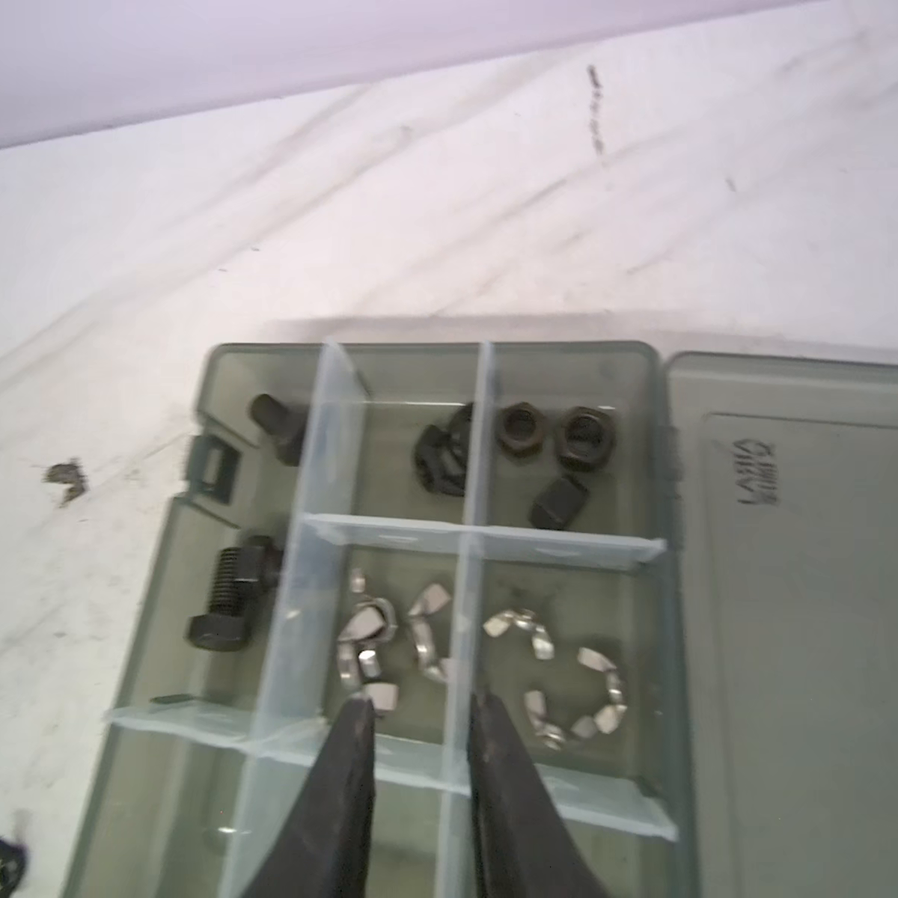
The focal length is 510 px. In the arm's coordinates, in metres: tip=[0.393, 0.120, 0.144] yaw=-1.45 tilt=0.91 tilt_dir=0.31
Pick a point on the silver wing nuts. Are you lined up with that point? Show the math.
Silver wing nuts: pixel (517, 619)
Spot straight below the gripper: (481, 695)
Error right in the picture ≈ 0.016 m
Error up in the picture ≈ 0.026 m
Picture right, in the arm's axes = (cos(yaw), sin(yaw)) = (cos(-1.45), sin(-1.45)) = (0.121, -0.993)
Picture up, in the arm's axes = (-sin(yaw), cos(yaw)) = (0.993, 0.121)
Move = error right × picture right + error up × picture up = 0.016 × (0.121, -0.993) + 0.026 × (0.993, 0.121) = (0.028, -0.013) m
New position = tip + move = (0.393, 0.120) + (0.028, -0.013) = (0.421, 0.107) m
Distance to move = √(0.028² + (-0.013)²) = 0.031 m
Lined up (within 0.02 m)? 0.031 ≥ 0.02, so no
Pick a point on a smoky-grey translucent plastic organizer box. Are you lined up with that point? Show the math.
Smoky-grey translucent plastic organizer box: pixel (559, 352)
Spot straight below the gripper: (481, 695)
Error right in the picture ≈ 0.043 m
Error up in the picture ≈ 0.118 m
Picture right, in the arm's axes = (cos(yaw), sin(yaw)) = (cos(-1.45), sin(-1.45)) = (0.121, -0.993)
Picture up, in the arm's axes = (-sin(yaw), cos(yaw)) = (0.993, 0.121)
Move = error right × picture right + error up × picture up = 0.043 × (0.121, -0.993) + 0.118 × (0.993, 0.121) = (0.122, -0.028) m
New position = tip + move = (0.393, 0.120) + (0.122, -0.028) = (0.515, 0.092) m
Distance to move = √(0.122² + (-0.028)²) = 0.125 m
Lined up (within 0.02 m)? 0.125 ≥ 0.02, so no
